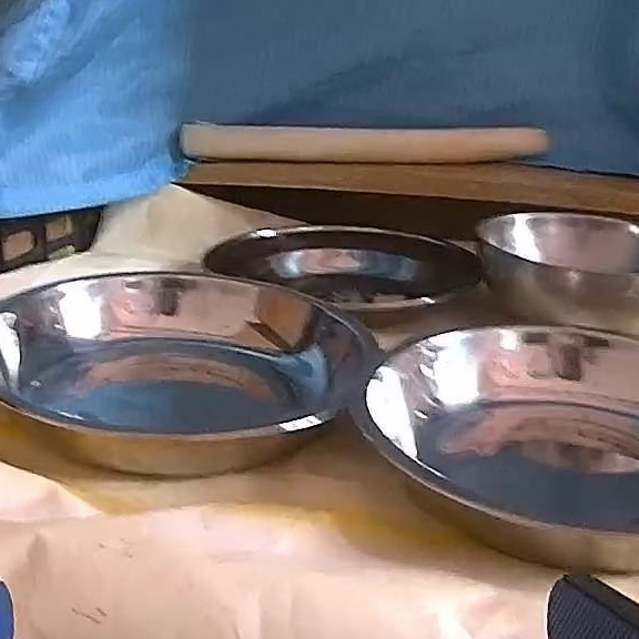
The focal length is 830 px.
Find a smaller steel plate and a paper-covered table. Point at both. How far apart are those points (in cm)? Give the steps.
Smaller steel plate: pixel (344, 272), depth ≈ 49.1 cm
Paper-covered table: pixel (227, 594), depth ≈ 20.6 cm
Gap in the image plane ≈ 12.9 cm
Depth gap = 49.1 - 20.6 = 28.5 cm
Distance = √(gap in the image plane² + depth gap²) = √(12.9² + 28.5²) = 31.3 cm
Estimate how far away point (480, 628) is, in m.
0.19
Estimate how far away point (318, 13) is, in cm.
50.6
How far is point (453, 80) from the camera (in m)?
0.53
